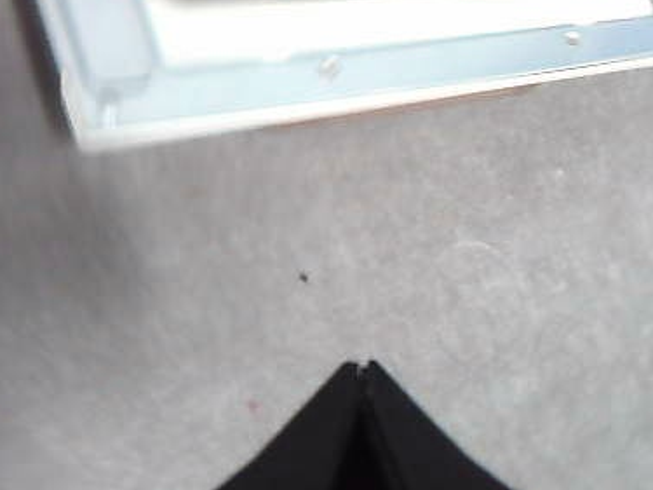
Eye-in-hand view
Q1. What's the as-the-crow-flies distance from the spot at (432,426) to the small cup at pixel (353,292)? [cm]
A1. Not in frame.

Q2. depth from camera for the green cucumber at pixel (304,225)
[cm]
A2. Not in this picture.

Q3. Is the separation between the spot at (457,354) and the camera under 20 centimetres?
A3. No.

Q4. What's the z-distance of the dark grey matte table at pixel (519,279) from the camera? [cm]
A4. 33.6

